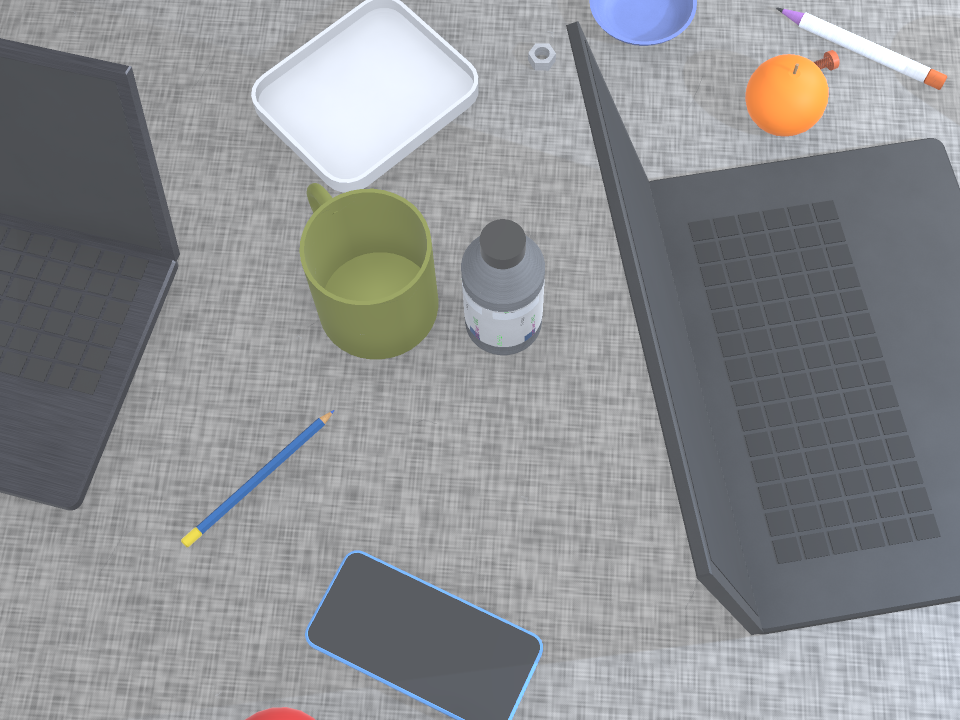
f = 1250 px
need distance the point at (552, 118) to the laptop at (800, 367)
27.9 cm

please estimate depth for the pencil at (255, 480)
86.5 cm

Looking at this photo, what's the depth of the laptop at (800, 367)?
88.4 cm

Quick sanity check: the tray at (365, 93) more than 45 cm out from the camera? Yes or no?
Yes

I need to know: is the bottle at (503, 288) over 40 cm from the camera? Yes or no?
Yes

